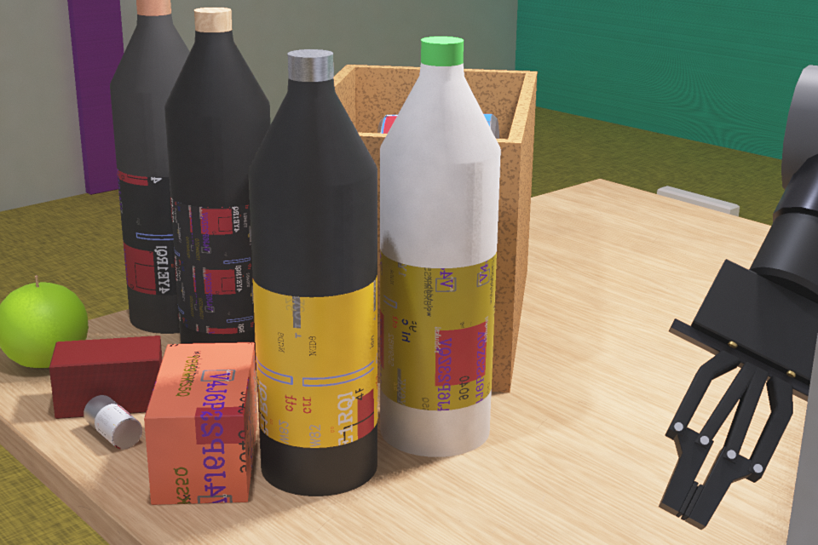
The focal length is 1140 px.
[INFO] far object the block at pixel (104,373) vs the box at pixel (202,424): the block
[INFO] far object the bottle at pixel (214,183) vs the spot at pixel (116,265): the spot at pixel (116,265)
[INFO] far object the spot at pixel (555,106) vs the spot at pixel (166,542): the spot at pixel (555,106)
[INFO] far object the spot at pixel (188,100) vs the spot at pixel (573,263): the spot at pixel (573,263)
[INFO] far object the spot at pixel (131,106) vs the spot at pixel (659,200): the spot at pixel (659,200)
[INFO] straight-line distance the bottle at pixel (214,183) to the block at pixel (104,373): 178 millimetres
